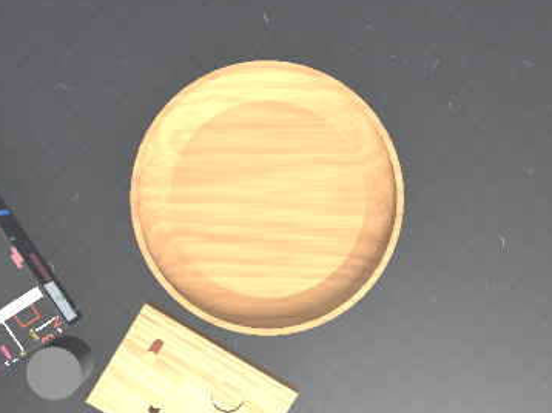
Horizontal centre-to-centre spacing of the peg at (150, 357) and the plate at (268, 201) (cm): 9.9
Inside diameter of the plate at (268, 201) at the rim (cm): 13.8
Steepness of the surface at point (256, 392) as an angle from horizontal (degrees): 0
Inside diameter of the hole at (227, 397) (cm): 1.8
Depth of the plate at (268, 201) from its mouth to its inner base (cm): 1.4
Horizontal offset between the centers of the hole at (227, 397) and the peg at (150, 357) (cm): 4.8
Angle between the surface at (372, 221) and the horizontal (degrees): 27
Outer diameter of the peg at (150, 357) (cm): 0.6
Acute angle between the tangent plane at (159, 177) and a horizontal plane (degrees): 28
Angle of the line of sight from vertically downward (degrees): 2
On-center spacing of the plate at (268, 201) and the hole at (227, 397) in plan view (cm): 11.1
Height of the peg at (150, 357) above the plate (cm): 2.9
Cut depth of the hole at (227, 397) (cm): 0.4
